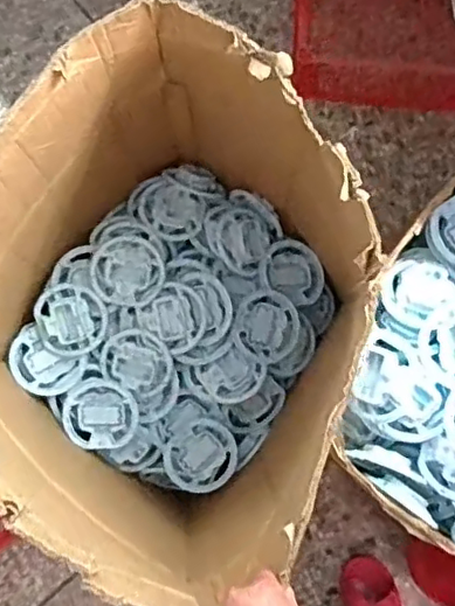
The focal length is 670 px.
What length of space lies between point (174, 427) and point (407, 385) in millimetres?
395

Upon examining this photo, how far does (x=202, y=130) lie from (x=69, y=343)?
370 millimetres

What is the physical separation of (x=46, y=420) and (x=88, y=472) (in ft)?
0.319

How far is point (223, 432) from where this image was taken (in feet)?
3.409

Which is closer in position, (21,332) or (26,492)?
(26,492)

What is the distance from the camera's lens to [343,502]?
1.220m

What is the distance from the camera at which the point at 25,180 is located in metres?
0.715

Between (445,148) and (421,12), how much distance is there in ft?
0.907

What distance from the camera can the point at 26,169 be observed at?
2.299 feet

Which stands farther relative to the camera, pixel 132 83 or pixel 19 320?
pixel 19 320

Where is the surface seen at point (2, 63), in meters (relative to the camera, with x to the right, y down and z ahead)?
(-0.457, -0.489, 1.368)

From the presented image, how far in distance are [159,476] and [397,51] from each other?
37.24 inches

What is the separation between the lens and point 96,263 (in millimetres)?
1008

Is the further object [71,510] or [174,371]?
[174,371]

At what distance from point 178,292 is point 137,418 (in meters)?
0.202

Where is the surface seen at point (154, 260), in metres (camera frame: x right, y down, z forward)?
(-0.108, -0.063, 1.004)

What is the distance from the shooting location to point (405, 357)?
0.789 m

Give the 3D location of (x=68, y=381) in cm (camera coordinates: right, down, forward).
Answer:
(-23.8, 11.7, 101.6)

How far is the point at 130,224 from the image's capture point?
1.030m

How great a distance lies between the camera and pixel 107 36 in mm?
646

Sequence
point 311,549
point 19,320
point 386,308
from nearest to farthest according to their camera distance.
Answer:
1. point 386,308
2. point 19,320
3. point 311,549

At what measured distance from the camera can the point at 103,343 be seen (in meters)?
1.019

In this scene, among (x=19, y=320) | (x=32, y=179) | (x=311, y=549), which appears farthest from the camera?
(x=311, y=549)
